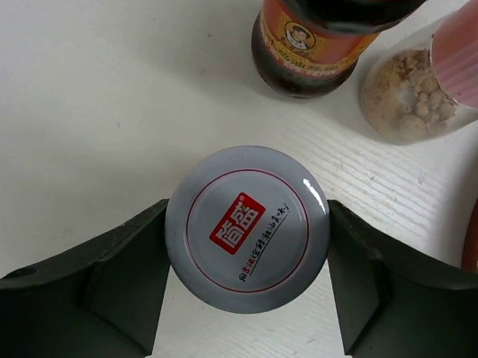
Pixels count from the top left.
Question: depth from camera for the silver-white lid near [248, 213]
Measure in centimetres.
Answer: 12.5 cm

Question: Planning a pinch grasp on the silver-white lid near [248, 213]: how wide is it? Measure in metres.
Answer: 0.058 m

